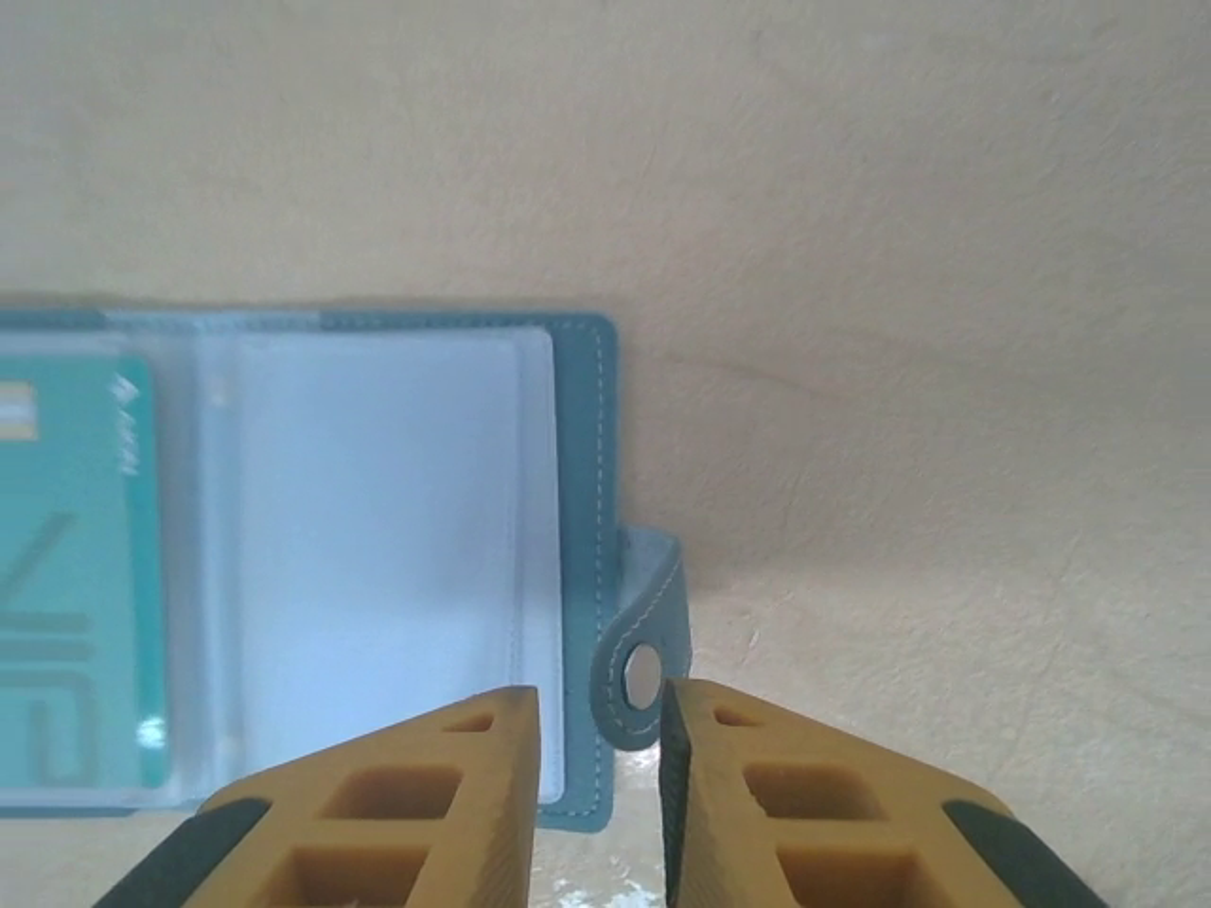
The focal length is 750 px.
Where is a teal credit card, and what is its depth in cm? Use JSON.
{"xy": [67, 568], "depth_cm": 14.7}
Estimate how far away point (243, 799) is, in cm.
6.4
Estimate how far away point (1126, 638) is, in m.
0.153
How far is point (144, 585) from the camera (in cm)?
14.7
